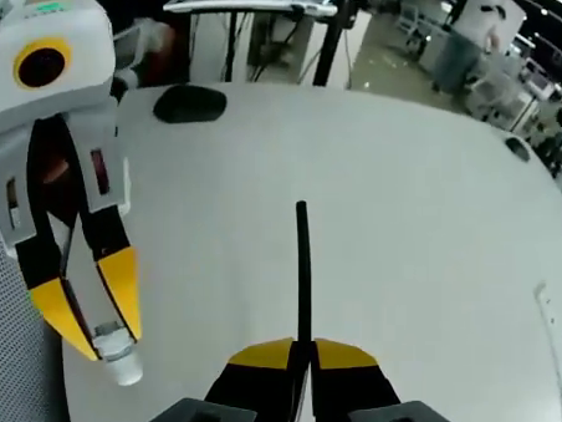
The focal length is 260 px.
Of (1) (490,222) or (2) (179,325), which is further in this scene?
(1) (490,222)

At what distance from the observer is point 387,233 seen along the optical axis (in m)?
0.263

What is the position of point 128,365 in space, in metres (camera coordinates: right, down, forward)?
(-0.077, 0.076, 0.098)

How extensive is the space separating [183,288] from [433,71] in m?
3.894

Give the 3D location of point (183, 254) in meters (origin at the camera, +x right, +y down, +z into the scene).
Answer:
(-0.083, 0.037, 0.211)

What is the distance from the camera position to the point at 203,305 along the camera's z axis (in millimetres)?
190

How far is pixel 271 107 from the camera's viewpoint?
1.193 feet

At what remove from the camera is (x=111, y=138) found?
118mm

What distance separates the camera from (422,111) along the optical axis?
0.476 meters

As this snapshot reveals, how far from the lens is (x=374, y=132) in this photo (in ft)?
1.237

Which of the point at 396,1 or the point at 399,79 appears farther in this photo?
the point at 396,1

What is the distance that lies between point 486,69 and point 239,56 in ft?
8.947

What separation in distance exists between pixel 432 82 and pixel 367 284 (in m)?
3.704

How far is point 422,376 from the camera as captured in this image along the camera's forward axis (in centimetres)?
17.4

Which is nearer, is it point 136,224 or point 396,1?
point 136,224

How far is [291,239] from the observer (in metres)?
0.239

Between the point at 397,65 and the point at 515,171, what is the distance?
3.238 m
